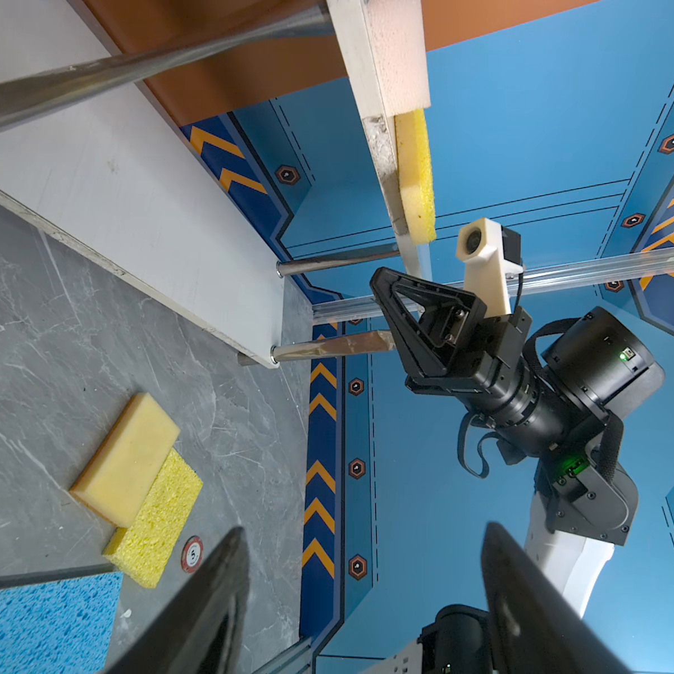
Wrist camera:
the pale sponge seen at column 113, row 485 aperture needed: 70 mm
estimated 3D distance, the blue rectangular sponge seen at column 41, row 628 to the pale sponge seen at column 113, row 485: 111 mm
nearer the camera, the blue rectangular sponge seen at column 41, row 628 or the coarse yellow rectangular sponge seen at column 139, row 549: the blue rectangular sponge
